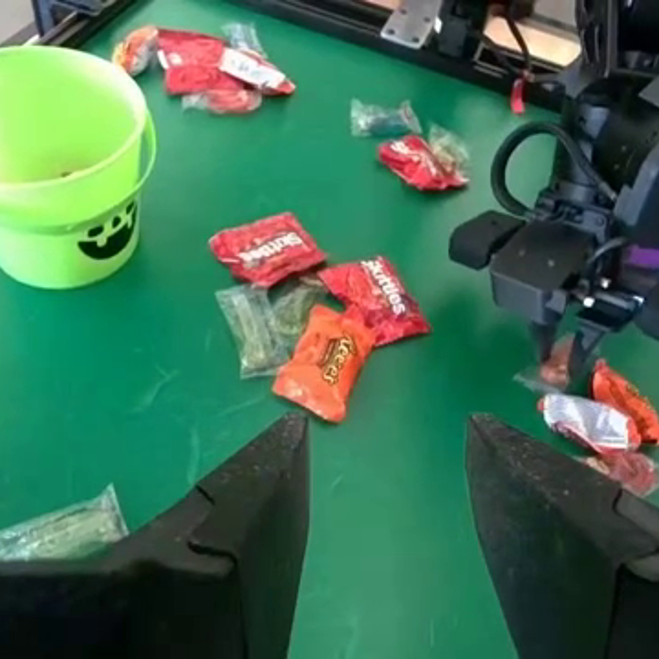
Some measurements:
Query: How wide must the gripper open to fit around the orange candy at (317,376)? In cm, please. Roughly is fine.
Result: 5 cm.
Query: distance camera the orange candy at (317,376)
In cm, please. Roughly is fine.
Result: 42 cm.
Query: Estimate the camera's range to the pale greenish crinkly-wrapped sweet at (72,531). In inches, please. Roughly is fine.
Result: 14 in.
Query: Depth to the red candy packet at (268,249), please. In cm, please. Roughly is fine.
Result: 48 cm.
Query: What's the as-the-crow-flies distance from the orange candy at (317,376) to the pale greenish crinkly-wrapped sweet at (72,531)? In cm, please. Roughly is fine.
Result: 18 cm.
